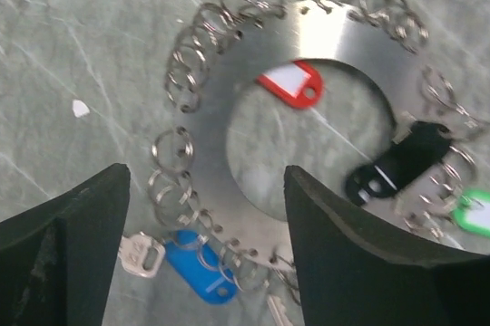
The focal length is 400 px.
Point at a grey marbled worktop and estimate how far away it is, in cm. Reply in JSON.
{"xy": [36, 10], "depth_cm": 20.0}
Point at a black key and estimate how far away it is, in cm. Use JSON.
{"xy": [397, 161], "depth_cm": 19.6}
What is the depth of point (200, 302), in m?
0.217
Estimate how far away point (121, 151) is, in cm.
20.8
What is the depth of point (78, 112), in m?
0.206
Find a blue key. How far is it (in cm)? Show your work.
Pixel: (199, 265)
Opposite edges: (174, 237), (229, 300)
Size in the image = √((229 − 174)² + (300 − 237)²) = 84 px
Actual size ≈ 4.6 cm
Depth = focal length × actual size / size in the image = 400 × 4.6 / 84 = 21.9 cm
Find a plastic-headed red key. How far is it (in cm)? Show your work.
Pixel: (291, 83)
Opposite edges: (275, 68), (319, 99)
Size in the image = √((319 − 275)² + (99 − 68)²) = 54 px
Actual size ≈ 2.7 cm
Depth = focal length × actual size / size in the image = 400 × 2.7 / 54 = 20.0 cm
